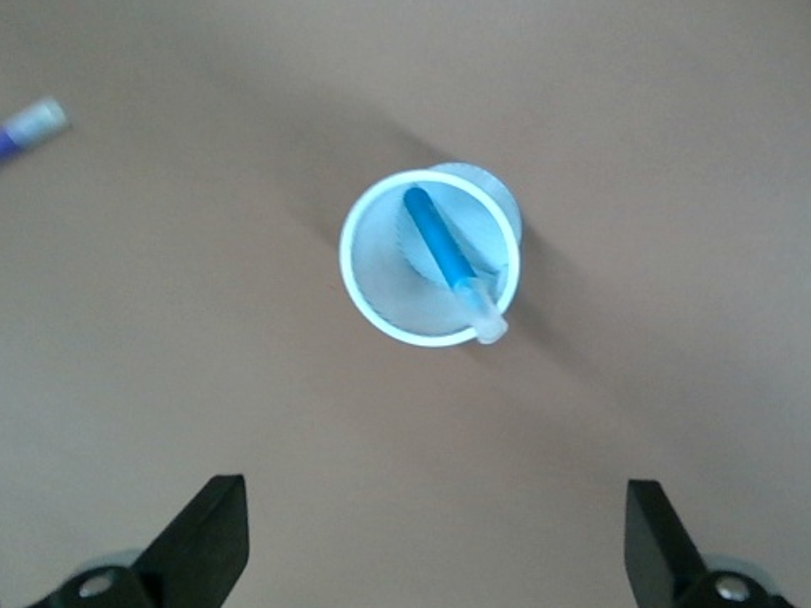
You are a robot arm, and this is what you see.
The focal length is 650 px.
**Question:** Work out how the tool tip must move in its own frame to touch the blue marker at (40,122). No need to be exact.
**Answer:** 28 centimetres to the left / 12 centimetres up / 28 centimetres forward

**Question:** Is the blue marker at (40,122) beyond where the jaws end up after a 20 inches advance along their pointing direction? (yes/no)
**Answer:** no

